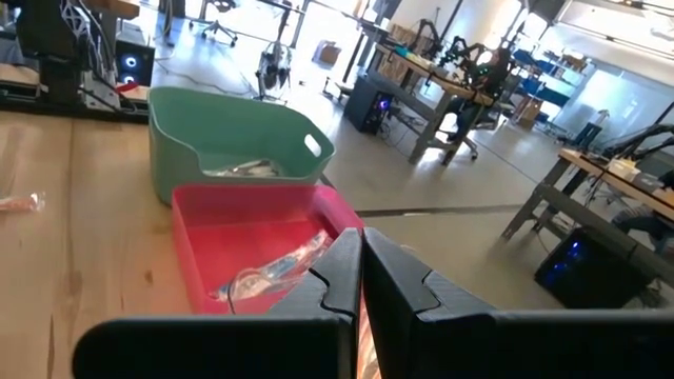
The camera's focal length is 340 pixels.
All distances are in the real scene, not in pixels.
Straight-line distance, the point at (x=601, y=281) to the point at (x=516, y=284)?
0.48 m
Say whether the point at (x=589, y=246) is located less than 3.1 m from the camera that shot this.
yep
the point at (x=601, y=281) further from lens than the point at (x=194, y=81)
nope
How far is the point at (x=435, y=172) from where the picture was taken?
3.52 m
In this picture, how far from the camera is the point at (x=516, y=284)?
2.29 m
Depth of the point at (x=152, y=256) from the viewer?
0.40 m
